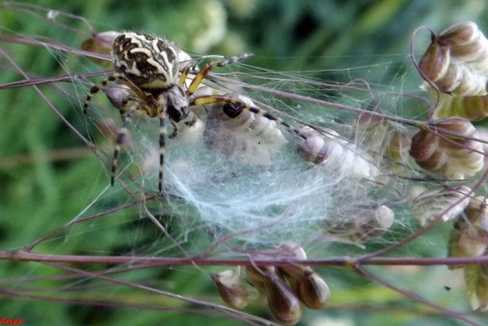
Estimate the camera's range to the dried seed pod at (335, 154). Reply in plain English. The distance between the lens and the dried seed pod at (335, 154) is 0.09 meters.
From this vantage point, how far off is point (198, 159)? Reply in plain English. Along the camera's viewing axis, point (198, 159) is 0.10 meters out.
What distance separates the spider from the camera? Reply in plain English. Looking through the camera, the spider is about 0.10 meters away.
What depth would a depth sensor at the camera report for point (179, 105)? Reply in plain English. The depth of point (179, 105) is 0.10 meters.
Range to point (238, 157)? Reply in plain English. The camera depth at point (238, 157) is 0.09 meters.
